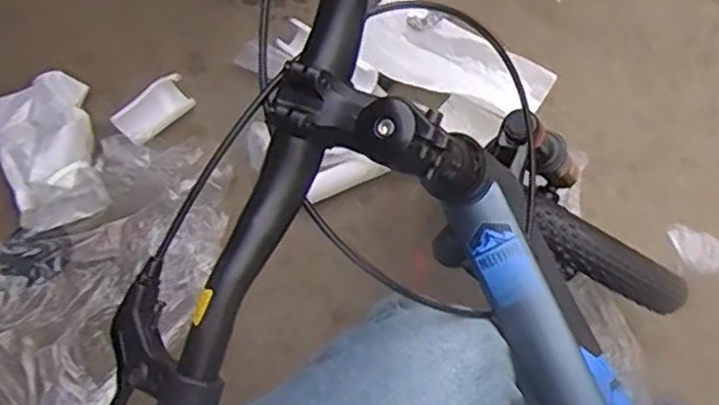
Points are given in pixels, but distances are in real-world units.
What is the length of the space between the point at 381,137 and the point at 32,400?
0.796m

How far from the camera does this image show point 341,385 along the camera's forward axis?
0.451 metres

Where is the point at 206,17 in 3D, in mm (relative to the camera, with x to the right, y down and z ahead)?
(-280, -339, 1286)

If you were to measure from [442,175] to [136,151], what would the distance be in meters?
0.671

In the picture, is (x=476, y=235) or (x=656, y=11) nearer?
(x=476, y=235)

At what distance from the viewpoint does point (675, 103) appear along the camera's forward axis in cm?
117.2

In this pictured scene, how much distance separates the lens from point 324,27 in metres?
0.388

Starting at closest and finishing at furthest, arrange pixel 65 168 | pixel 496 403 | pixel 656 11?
pixel 496 403
pixel 65 168
pixel 656 11

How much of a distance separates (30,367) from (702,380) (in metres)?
0.939

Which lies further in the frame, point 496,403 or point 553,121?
point 553,121

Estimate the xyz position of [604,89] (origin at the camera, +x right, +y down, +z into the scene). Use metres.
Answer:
(0.434, -0.200, 1.205)

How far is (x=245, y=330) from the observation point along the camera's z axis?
3.425 ft

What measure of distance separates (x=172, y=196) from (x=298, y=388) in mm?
640

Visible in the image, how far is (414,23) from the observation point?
50.15 inches

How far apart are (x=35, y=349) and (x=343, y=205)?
487 millimetres

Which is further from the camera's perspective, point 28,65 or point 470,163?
point 28,65

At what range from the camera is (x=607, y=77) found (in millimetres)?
1206

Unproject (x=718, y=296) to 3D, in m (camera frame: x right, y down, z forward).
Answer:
(0.533, 0.140, 0.997)

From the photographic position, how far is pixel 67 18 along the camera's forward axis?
4.181ft

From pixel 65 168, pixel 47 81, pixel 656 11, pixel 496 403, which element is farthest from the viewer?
pixel 656 11

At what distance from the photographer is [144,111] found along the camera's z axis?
1.148m

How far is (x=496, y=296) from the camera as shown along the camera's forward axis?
18.82 inches

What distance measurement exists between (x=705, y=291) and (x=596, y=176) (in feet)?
0.827
